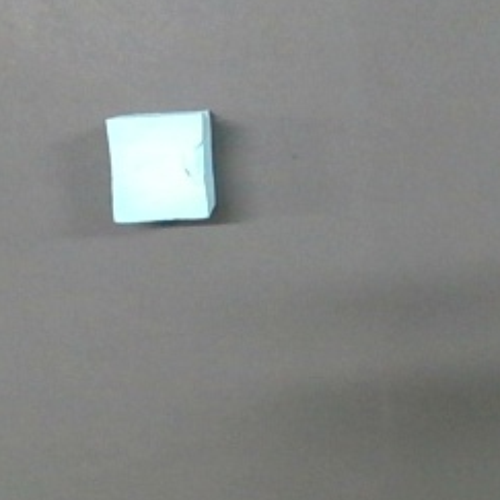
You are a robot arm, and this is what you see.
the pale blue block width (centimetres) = 5.9
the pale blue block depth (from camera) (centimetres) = 47.5
